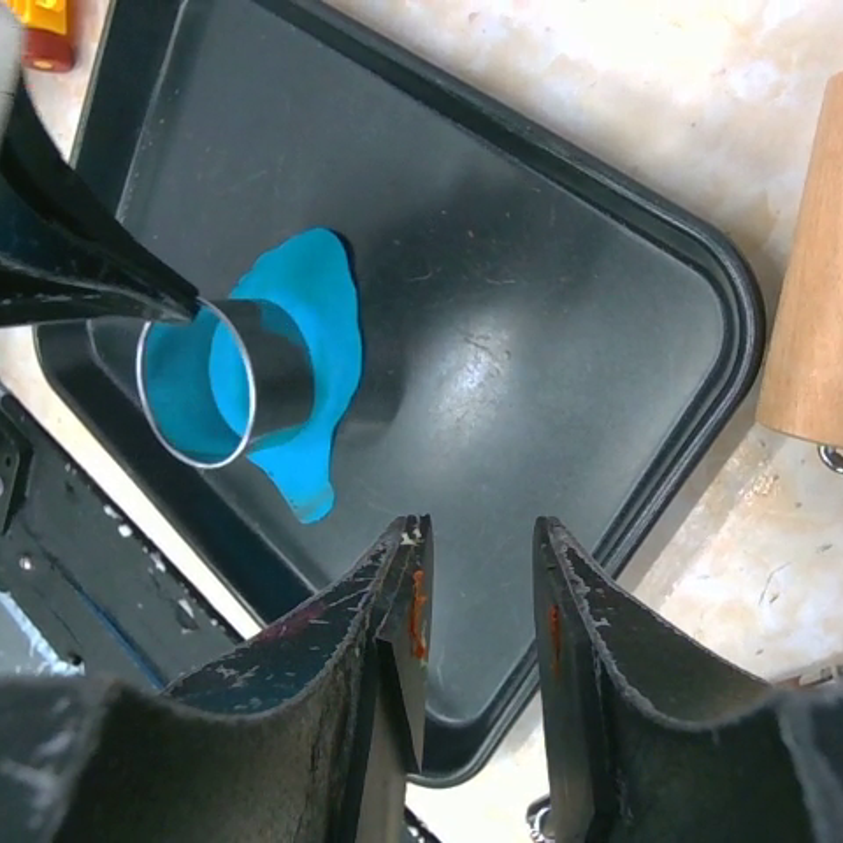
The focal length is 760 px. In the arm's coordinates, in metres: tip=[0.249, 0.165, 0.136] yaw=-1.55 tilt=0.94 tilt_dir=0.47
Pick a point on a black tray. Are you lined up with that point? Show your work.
Black tray: at (562, 306)
Where the gripper would land, going straight down: (658, 476)
Error right in the picture: about -0.042 m
Error up in the picture: about 0.057 m
Picture right, in the arm's axes = (cos(yaw), sin(yaw)) = (cos(-1.55), sin(-1.55)) = (0.021, -1.000)
Picture up, in the arm's axes = (-sin(yaw), cos(yaw)) = (1.000, 0.021)
Move = error right * picture right + error up * picture up = -0.042 * (0.021, -1.000) + 0.057 * (1.000, 0.021) = (0.056, 0.043) m
Goal = tip + move = (0.249, 0.165) + (0.056, 0.043) = (0.305, 0.208) m
Distance to move = sqrt(0.056^2 + 0.043^2) = 0.071 m
Lined up (within 0.02 m)? 0.071 >= 0.02, so no
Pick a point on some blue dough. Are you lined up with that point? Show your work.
Blue dough: at (299, 276)
Where the gripper would land, going straight down: (658, 476)
Error right in the picture: about -0.170 m
Error up in the picture: about 0.077 m
Picture right, in the arm's axes = (cos(yaw), sin(yaw)) = (cos(-1.55), sin(-1.55)) = (0.021, -1.000)
Picture up, in the arm's axes = (-sin(yaw), cos(yaw)) = (1.000, 0.021)
Move = error right * picture right + error up * picture up = -0.170 * (0.021, -1.000) + 0.077 * (1.000, 0.021) = (0.073, 0.172) m
Goal = tip + move = (0.249, 0.165) + (0.073, 0.172) = (0.322, 0.337) m
Distance to move = sqrt(0.073^2 + 0.172^2) = 0.187 m
Lined up (within 0.02 m)? 0.187 >= 0.02, so no
